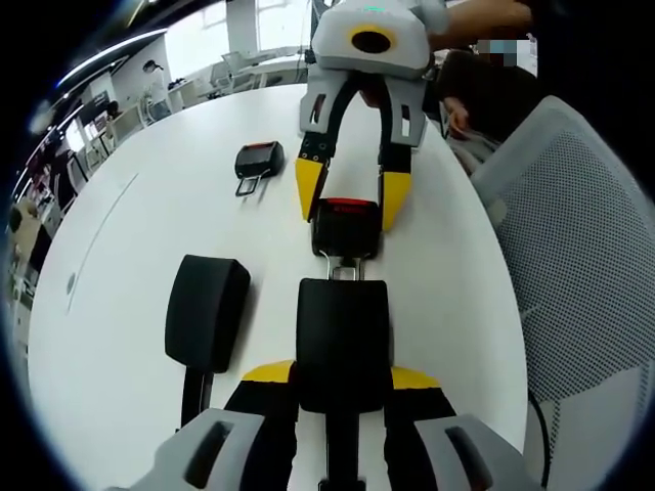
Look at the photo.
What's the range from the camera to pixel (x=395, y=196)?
I'd estimate 15.9 cm.
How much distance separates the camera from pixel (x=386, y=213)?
Depth: 16.6 cm.
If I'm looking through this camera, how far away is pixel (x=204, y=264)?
Around 12.5 cm.
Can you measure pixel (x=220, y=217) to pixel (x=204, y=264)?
About 7.9 cm apart.
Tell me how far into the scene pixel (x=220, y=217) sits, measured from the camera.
It's about 18.6 cm away.
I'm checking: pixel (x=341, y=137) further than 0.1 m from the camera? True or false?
true
